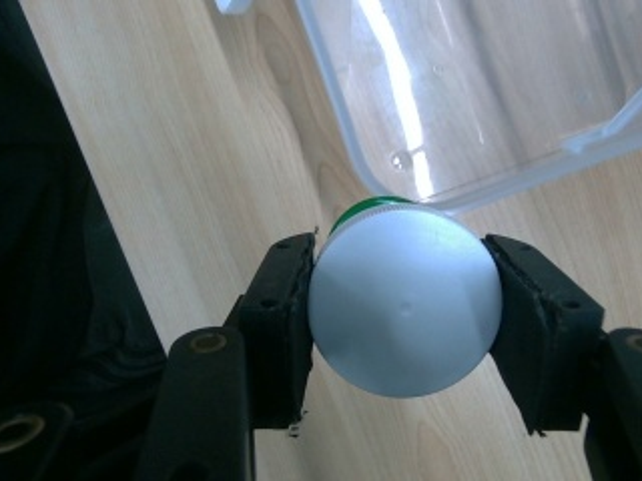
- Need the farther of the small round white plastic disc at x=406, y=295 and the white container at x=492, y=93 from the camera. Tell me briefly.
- It would be the white container.
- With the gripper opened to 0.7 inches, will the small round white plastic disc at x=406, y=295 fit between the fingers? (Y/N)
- N
